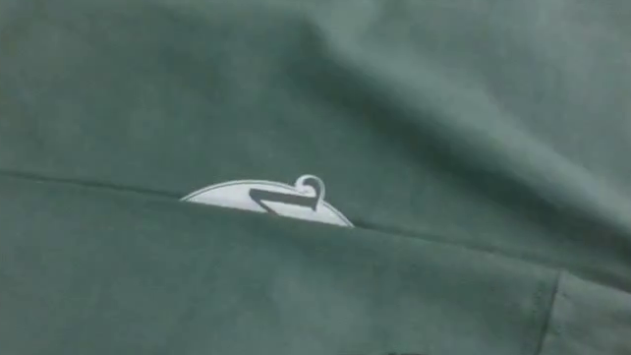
In the actual world, the point at column 166, row 145 is how far from the point at column 92, row 136 (cm)? 2.4
camera to the logo near column 267, row 199 distance pls
(Unit: cm) 27.6
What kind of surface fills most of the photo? Dull green fabric with folds and a long seam or edge fills most of the photo.
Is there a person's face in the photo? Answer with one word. No
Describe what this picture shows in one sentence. A close-up of dull green cloth with a long seam or fold across it, where part of a white rounded shape with a dark angular mark and a pale hook-like curl shows above the edge.
What's the depth of the point at column 75, row 57 in this frame (cm)? 30.1
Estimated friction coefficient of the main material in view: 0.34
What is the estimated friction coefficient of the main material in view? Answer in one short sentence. The estimated friction coefficient is 0.34.
